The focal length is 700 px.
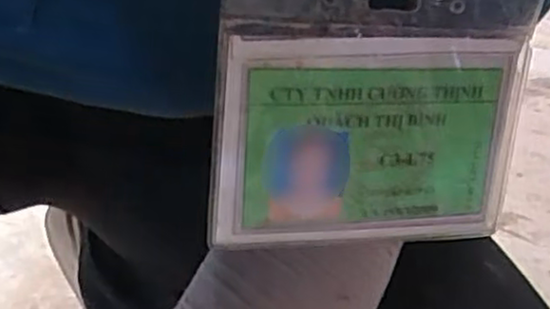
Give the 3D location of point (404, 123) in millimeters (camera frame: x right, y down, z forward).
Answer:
(40, -10, 217)

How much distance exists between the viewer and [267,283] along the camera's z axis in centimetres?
28.8

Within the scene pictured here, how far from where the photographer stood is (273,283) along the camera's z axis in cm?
28.8

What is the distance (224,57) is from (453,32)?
7.0 centimetres

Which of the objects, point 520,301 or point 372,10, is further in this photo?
point 520,301

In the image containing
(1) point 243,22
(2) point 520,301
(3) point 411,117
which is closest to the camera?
(1) point 243,22

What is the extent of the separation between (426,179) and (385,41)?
0.160 ft

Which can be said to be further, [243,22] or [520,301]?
[520,301]

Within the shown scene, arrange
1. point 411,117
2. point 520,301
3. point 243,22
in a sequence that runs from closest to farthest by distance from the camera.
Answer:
point 243,22 < point 411,117 < point 520,301

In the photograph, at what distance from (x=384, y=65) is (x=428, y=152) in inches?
1.31

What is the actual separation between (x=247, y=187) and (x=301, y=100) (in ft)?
0.102

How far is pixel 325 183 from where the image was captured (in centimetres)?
21.6

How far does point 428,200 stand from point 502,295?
0.163 meters

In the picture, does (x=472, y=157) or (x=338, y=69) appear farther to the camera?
(x=472, y=157)

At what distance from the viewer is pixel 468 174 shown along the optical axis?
229 mm

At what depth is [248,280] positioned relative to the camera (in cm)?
29.0

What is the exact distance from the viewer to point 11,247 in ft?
2.534

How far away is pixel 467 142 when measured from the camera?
0.225 meters

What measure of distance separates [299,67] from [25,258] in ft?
2.083

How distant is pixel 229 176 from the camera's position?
20.9 centimetres

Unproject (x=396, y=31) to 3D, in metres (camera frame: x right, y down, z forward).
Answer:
(0.036, -0.036, 0.205)

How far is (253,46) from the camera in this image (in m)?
0.197

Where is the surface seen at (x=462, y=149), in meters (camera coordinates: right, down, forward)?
(0.061, -0.002, 0.225)
